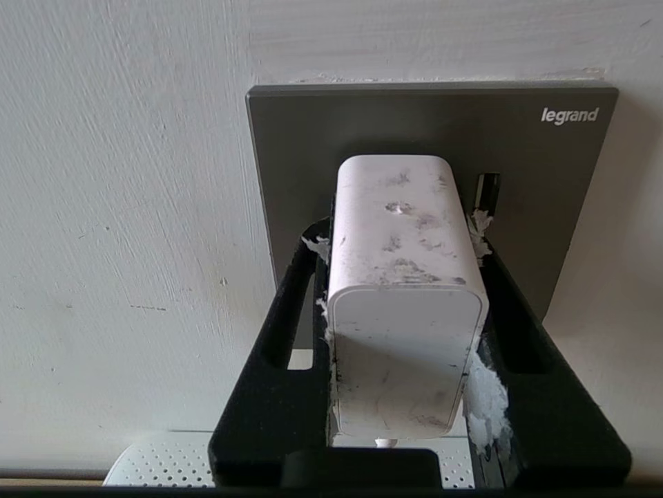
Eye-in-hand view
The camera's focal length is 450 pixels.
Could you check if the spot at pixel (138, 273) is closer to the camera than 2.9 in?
no
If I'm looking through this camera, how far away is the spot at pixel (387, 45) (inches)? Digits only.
3.9
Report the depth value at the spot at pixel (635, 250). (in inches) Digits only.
5.1
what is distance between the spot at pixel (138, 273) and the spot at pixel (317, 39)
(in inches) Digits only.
3.8
